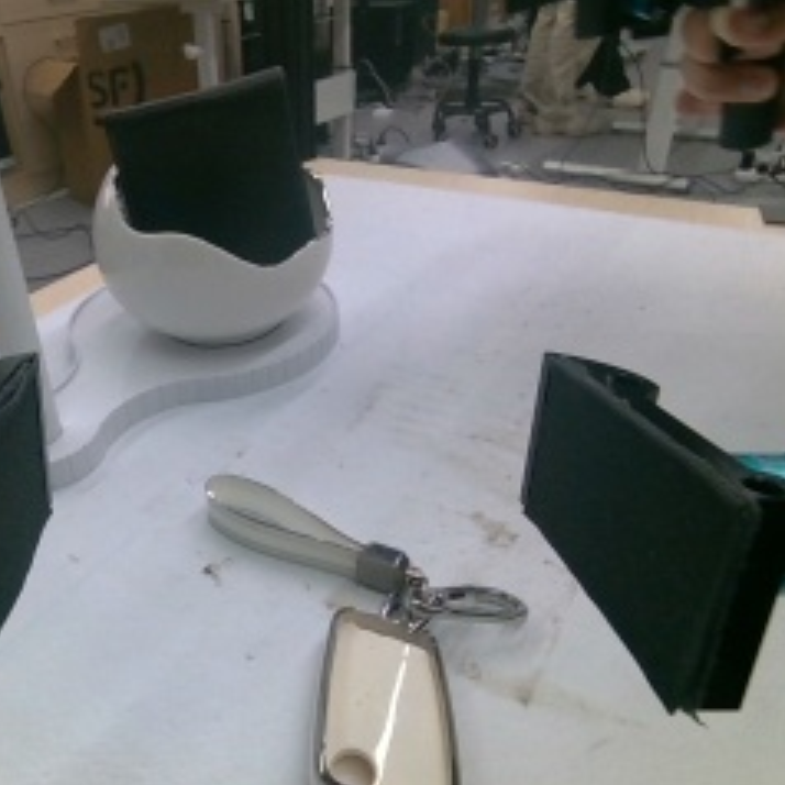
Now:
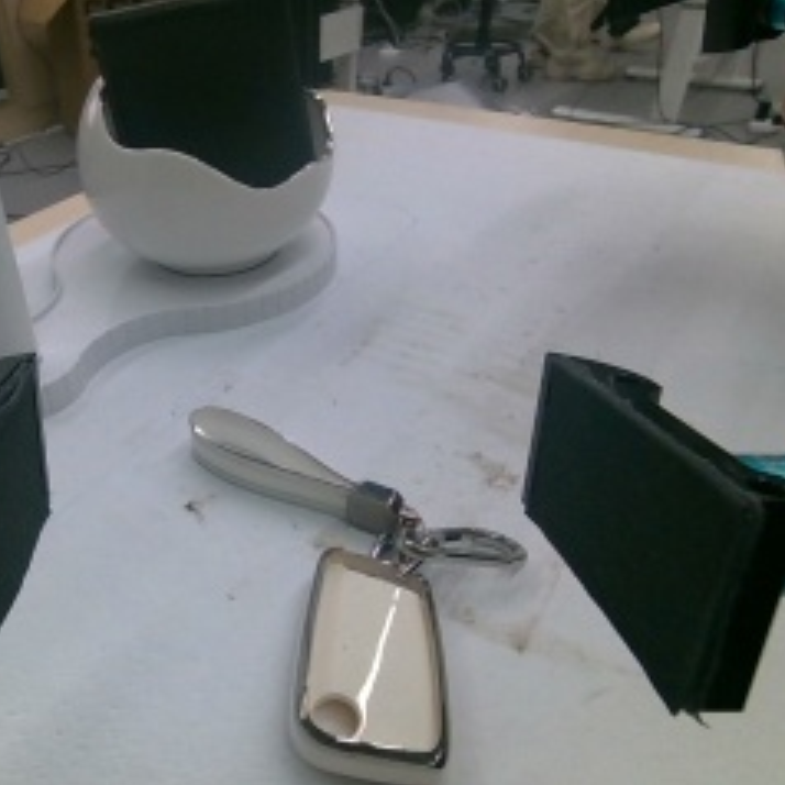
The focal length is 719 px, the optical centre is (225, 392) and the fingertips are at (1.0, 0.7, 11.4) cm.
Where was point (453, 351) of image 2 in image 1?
[452, 413]
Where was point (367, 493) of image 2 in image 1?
[375, 554]
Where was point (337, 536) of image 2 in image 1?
[347, 596]
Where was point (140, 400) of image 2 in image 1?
[156, 468]
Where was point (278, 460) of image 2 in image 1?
[289, 523]
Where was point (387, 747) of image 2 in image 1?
out of view
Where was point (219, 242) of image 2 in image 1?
[227, 314]
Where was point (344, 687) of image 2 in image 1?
[360, 742]
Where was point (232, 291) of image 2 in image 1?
[240, 361]
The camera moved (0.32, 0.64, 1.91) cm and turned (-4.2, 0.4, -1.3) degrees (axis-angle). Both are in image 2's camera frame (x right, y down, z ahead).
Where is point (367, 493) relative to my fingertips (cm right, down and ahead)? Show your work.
In image 1: (375, 554)
Lens distortion: small
Corrected for the turn = (375, 554) rotated by (4.2, -0.4, 1.3) degrees = (365, 502)
Disparity in y = 502 − 493 = 9 px, too small to triangulate
Depth by eye ≈ 24.6 cm
Right of the camera = (x − centre x) × depth ÷ focal length = (367 − 225) × 24.6 ÷ 719 = 4.9 cm
Down from the camera = (y − centre y) × depth ÷ focal length = (493 − 392) × 24.6 ÷ 719 = 3.5 cm
Offset = (right, down, depth) − fingertips = (4.9, 3.5, 24.6) − (1.0, 0.7, 11.4) = (3.9, 2.8, 13.2) cm
Would the fingertips close on that exact spot? no
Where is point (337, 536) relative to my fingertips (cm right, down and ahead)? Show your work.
In image 1: (347, 596)
Lens distortion: small
Corrected for the turn = (347, 596) rotated by (4.2, -0.4, 1.3) degrees = (336, 543)
Disparity in y = 543 − 536 = 7 px, too small to triangulate
Depth by eye ≈ 25.3 cm
Right of the camera = (x − centre x) × depth ÷ focal length = (337 − 225) × 25.3 ÷ 719 = 3.9 cm
Down from the camera = (y − centre y) × depth ÷ focal length = (536 − 392) × 25.3 ÷ 719 = 5.1 cm
Offset = (right, down, depth) − fingertips = (3.9, 5.1, 25.3) − (1.0, 0.7, 11.4) = (2.9, 4.4, 13.9) cm
Would the fingertips close on that exact spot? no
